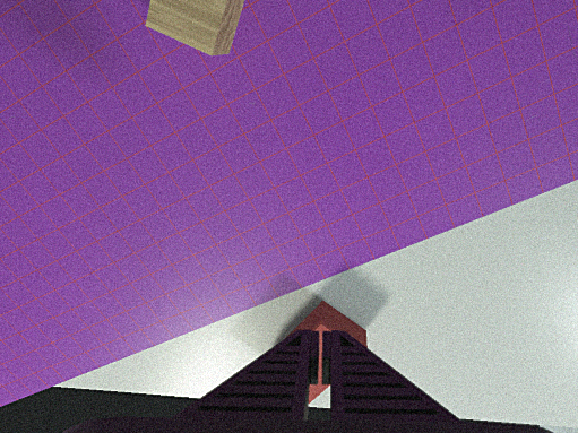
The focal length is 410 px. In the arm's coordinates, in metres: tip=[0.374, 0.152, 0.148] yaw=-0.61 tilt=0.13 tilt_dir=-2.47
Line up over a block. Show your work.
Block: pixel (196, 9)
Spot straight below the gripper: (330, 235)
Offset right in the picture ≈ -0.044 m
Offset up in the picture ≈ 0.090 m
Picture right, in the arm's axes = (cos(yaw), sin(yaw)) = (cos(-0.61), sin(-0.61)) = (0.820, -0.573)
Picture up, in the arm's axes = (-sin(yaw), cos(yaw)) = (0.573, 0.820)
Move = offset right × picture right + offset up × picture up = -0.044 × (0.820, -0.573) + 0.090 × (0.573, 0.820) = (0.015, 0.099) m
Target = tip + move = (0.374, 0.152) + (0.015, 0.099) = (0.389, 0.251) m
Length of the move = √(0.015² + 0.099²) = 0.100 m
Already lined up (within 0.02 m)? 0.100 ≥ 0.02, so no
